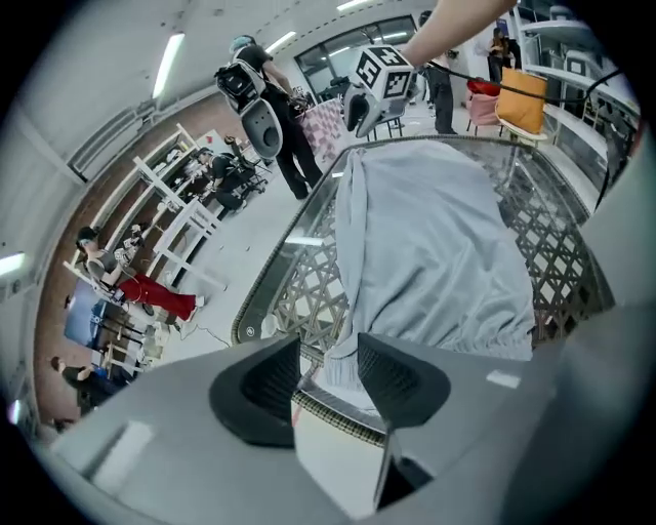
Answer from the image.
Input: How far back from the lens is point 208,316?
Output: 134.3 cm
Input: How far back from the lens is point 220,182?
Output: 216.1 cm
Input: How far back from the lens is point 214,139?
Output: 230.1 cm
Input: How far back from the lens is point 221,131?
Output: 273.9 cm
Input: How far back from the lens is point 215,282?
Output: 134.0 cm
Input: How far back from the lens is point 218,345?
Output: 109.1 cm
